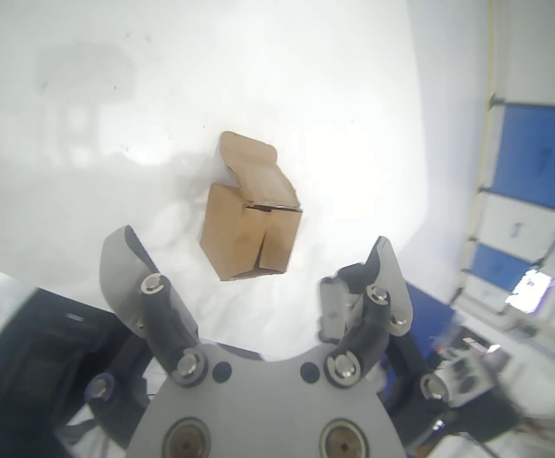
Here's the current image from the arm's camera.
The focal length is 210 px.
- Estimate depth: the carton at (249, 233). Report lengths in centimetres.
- 20.7 cm.
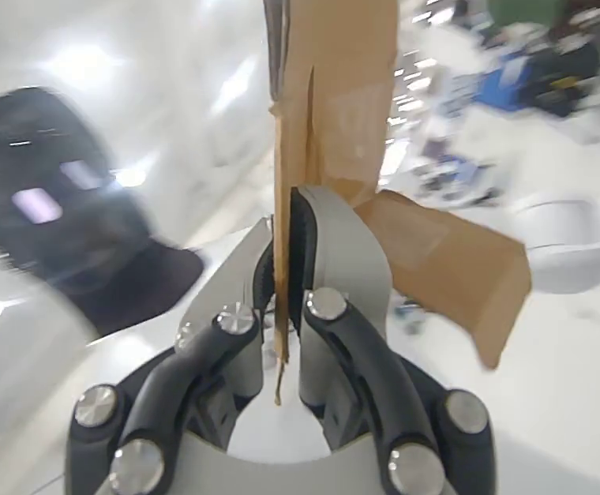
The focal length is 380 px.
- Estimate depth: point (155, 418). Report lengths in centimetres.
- 6.7 cm.
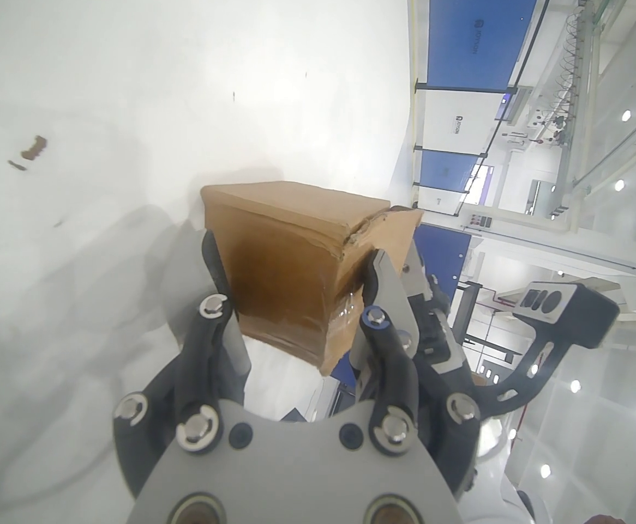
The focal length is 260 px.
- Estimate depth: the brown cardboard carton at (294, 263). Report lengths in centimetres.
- 10.9 cm.
